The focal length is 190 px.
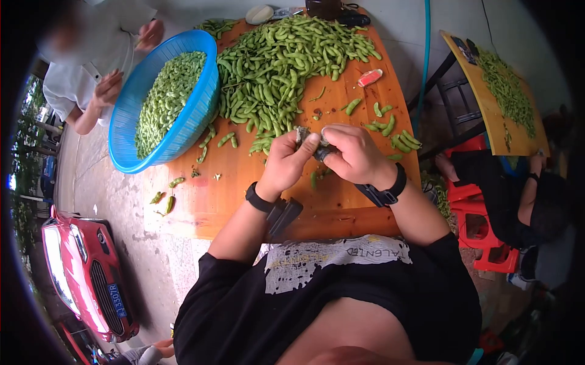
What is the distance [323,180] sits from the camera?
39.0 cm

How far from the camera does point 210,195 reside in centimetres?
42.1

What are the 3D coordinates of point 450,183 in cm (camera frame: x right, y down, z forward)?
(102.8, 2.3, 94.1)

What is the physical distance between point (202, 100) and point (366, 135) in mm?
334

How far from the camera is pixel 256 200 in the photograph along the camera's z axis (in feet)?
0.99

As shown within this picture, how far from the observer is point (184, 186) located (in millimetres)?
434

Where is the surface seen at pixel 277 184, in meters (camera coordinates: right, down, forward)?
(-0.030, 0.005, 0.283)

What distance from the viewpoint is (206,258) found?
0.32 meters

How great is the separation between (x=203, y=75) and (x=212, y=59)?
0.05 meters

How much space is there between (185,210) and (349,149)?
16.83 inches

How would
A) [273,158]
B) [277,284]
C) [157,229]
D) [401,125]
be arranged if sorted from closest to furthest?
1. [277,284]
2. [273,158]
3. [401,125]
4. [157,229]

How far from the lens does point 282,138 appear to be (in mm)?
279

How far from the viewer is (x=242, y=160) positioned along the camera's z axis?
42.2 cm

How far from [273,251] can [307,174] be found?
0.581 feet

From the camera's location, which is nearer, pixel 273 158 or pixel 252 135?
pixel 273 158

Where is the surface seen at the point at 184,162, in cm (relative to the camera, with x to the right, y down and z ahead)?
(-31.1, -4.9, 44.6)

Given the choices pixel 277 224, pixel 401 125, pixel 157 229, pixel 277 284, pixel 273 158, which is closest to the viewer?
pixel 277 284

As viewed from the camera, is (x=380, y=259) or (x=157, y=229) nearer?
(x=380, y=259)

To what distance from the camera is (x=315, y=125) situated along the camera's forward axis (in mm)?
408

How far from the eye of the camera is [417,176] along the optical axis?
36.4 centimetres

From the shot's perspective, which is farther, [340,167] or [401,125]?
[401,125]

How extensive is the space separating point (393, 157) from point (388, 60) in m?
0.30

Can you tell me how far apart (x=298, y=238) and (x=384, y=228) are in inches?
7.36
